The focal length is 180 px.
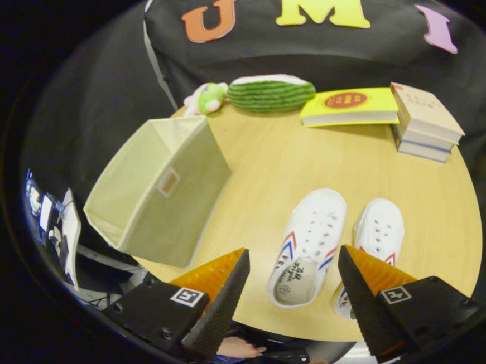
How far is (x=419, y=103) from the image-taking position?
24.7 centimetres

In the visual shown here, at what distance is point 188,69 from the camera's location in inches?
29.00

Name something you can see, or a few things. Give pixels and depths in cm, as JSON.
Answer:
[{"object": "round wooden table", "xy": [276, 160], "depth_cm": 40.2}, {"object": "green striped plush", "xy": [270, 94], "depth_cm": 44.7}, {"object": "yellow book", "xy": [350, 107], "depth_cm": 35.1}, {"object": "pale green fabric storage box", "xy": [162, 191], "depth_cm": 25.4}]

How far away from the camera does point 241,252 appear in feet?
0.46

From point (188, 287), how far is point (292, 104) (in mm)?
539

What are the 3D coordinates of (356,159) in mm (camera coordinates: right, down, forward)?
(249, -60, 339)

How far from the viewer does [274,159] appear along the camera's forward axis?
1.329ft

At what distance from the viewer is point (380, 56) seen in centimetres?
32.8

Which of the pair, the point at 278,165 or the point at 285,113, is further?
the point at 285,113

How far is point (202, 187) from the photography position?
1.113 feet

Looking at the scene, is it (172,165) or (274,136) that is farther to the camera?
(274,136)

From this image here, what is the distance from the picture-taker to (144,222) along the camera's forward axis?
0.23 meters

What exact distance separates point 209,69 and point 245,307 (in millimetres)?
986

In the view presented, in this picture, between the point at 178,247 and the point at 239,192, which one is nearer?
the point at 178,247

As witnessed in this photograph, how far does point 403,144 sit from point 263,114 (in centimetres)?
44.6

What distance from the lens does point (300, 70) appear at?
549mm

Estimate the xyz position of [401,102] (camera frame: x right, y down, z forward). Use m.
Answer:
(0.385, -0.246, 0.280)

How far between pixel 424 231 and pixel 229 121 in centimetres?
64.4
